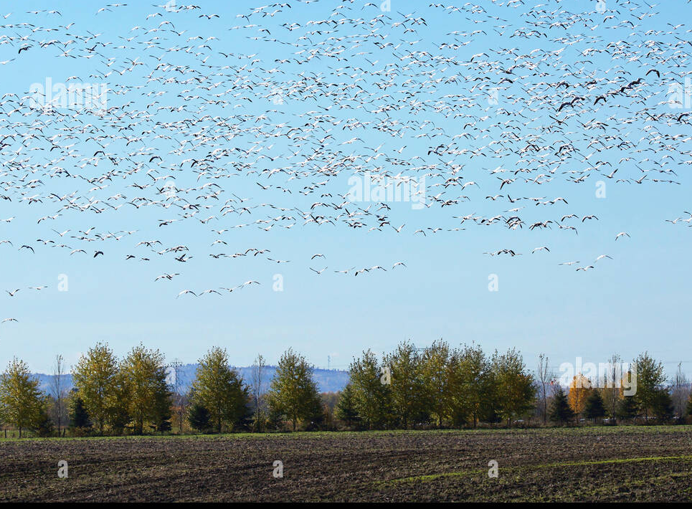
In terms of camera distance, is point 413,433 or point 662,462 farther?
point 413,433

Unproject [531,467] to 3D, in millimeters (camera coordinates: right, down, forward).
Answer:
(8191, 9382, 36519)

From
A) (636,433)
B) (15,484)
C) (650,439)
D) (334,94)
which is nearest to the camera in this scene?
(334,94)

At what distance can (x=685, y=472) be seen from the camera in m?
33.4

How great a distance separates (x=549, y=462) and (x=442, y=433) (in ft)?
118

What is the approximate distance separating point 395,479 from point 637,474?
31.9ft

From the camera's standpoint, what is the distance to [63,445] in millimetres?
60193

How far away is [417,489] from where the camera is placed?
1201 inches

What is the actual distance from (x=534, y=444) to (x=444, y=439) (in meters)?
9.45

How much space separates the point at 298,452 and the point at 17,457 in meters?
15.5

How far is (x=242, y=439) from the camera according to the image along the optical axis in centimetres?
6626

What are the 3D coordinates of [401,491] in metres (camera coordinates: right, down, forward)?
(2.00, 8.48, 30.00)

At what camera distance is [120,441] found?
213 ft

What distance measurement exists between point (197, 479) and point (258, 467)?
4.86 meters

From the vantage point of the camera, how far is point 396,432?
7703cm

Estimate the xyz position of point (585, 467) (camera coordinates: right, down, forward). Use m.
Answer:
(10.45, 9.26, 36.03)

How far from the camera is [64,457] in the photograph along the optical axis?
4657 cm

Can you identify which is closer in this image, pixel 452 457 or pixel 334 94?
pixel 334 94

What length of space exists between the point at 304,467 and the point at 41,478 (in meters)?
11.5

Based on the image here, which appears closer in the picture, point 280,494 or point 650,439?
point 280,494

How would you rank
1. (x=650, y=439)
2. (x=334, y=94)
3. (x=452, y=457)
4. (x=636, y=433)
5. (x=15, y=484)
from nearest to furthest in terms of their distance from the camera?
1. (x=334, y=94)
2. (x=15, y=484)
3. (x=452, y=457)
4. (x=650, y=439)
5. (x=636, y=433)

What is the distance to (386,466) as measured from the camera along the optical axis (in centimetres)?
3869
